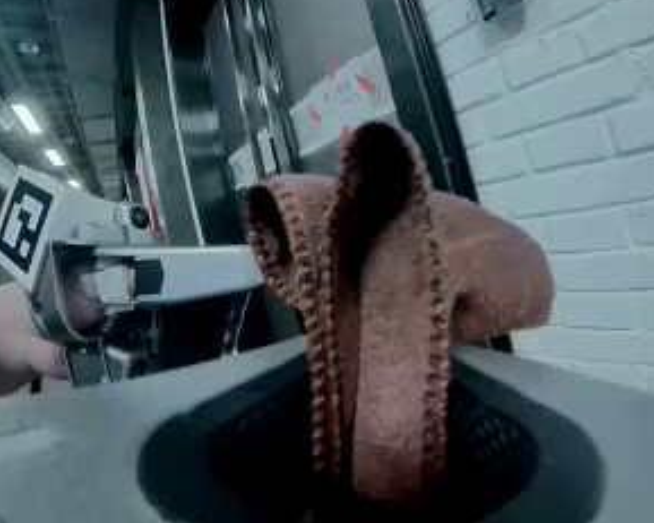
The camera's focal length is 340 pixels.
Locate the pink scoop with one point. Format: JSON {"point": null}
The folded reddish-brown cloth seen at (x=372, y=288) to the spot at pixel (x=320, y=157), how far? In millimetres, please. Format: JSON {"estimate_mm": 1213}
